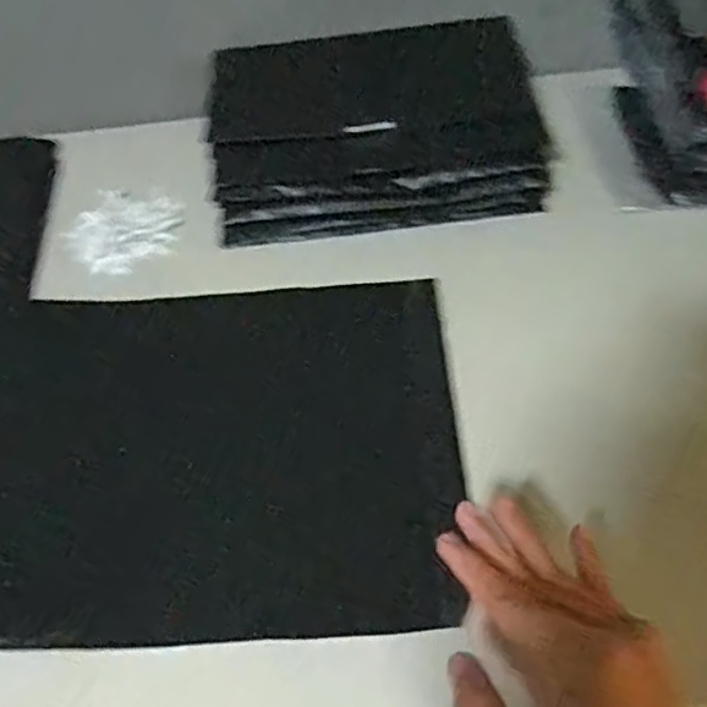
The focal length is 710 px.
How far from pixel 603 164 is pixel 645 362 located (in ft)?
0.71

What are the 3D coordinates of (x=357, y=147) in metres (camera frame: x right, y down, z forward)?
(0.004, -0.173, 0.603)

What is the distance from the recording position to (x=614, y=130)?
65.9 centimetres

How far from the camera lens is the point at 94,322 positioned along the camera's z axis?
1.837ft

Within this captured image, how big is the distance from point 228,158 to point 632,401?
1.215 ft

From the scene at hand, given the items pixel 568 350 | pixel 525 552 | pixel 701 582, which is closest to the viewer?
pixel 525 552

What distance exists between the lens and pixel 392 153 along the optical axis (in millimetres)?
600

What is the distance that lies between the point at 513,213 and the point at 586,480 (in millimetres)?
253

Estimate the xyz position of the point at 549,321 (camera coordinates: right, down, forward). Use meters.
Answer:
(0.147, -0.024, 0.537)

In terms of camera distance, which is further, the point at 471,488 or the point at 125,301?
the point at 125,301

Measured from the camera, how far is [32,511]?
18.31 inches

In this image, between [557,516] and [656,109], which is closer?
[557,516]

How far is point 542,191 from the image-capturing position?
2.001 feet

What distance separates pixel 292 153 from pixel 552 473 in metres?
0.33

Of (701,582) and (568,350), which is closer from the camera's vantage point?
(701,582)

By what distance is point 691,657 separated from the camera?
38.4cm

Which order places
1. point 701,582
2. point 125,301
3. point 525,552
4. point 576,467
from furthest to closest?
1. point 125,301
2. point 576,467
3. point 701,582
4. point 525,552

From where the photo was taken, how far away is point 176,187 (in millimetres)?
666

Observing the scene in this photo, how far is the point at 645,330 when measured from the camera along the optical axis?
51.9 centimetres

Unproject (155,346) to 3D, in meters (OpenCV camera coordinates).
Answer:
(-0.151, -0.005, 0.546)

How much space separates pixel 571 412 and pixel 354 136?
11.54 inches

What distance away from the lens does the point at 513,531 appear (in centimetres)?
35.5

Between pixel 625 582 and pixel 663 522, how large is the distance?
49mm
